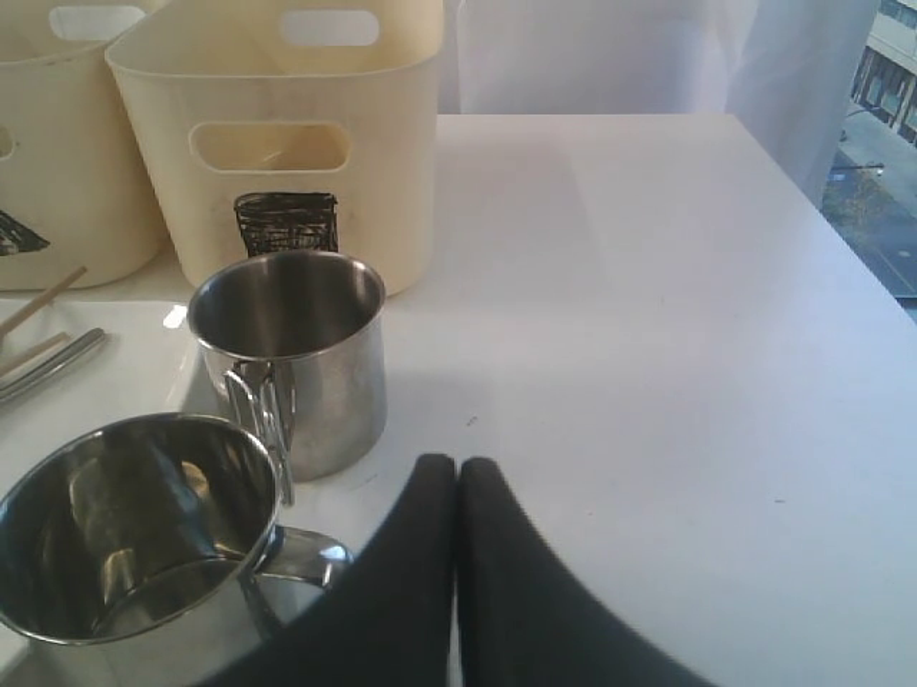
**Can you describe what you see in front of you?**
I see a white table with two shiny metal mugs, cream-coloured bins with cut-out handles behind them, and some thin utensils on a white surface at the left.

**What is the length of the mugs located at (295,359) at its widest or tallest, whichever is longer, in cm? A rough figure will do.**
roughly 12 cm

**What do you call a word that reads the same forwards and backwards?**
A palindrome

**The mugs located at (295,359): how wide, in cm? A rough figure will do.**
roughly 8 cm

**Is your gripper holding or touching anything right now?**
No, my gripper doesn't appear to be holding or touching anything.

